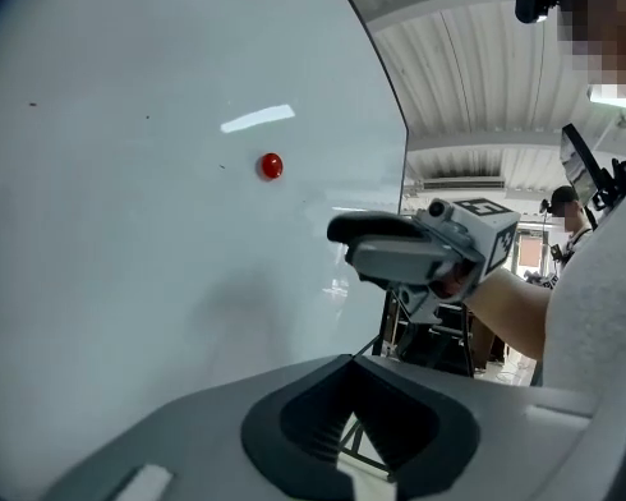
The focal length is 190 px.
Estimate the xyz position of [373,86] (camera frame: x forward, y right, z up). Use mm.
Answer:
(423, 145, 454)

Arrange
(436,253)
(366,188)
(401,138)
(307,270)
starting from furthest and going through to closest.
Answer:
(401,138), (366,188), (307,270), (436,253)

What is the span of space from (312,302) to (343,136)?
1.042 feet

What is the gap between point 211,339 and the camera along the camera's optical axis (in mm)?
189

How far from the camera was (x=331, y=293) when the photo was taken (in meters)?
0.374

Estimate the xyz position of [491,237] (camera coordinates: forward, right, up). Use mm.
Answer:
(127, 156, 14)

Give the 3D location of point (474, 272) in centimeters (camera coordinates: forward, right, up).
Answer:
(14.0, 15.0, -2.0)

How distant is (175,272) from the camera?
0.161 metres

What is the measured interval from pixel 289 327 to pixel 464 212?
0.915ft

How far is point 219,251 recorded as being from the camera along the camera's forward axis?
19.3cm

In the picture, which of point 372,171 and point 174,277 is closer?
point 174,277

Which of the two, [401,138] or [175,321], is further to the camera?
[401,138]

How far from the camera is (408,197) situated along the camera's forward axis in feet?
12.028

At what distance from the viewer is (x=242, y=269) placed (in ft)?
0.713

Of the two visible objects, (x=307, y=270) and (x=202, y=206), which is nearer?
(x=202, y=206)

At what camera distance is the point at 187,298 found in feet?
0.556

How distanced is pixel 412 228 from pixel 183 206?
0.722 ft

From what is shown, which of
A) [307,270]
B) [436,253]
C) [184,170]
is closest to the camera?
[436,253]

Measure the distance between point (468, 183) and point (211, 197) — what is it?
374.9 cm

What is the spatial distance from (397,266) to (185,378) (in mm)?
232

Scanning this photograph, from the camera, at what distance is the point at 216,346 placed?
0.634 feet

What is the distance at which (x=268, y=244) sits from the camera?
0.800 feet

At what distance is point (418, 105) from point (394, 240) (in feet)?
8.352
